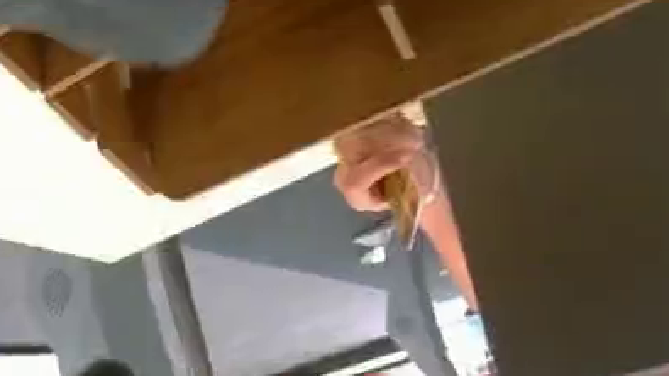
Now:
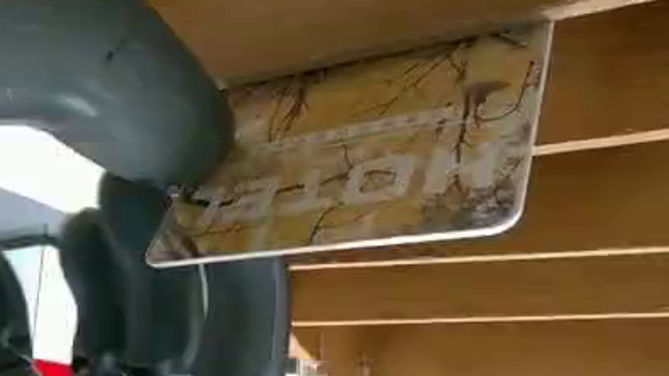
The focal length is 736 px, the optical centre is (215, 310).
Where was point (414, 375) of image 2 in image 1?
[182, 137]
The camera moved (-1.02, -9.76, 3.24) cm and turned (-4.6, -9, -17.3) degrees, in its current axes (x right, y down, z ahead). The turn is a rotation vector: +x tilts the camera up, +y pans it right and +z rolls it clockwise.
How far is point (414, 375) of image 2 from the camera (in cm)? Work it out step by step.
Same point in image 1: (182, 137)
Lens distortion: small
With the camera's turn undone = (182, 137) rotated by (4.6, 9, 17.3) degrees = (361, 87)
Parallax in y = 87 − 375 = -288 px
Pixels from centre = 87 − 310 = -223 px
Depth = (focal length × move down − pixels from centre × move ahead) / parallax = (736 × (-9.76) − (-223) × 3.24) / (-288) = (-7183.36 − (-722.52)) / (-288) = -6460.84 / (-288) = 22.4 cm
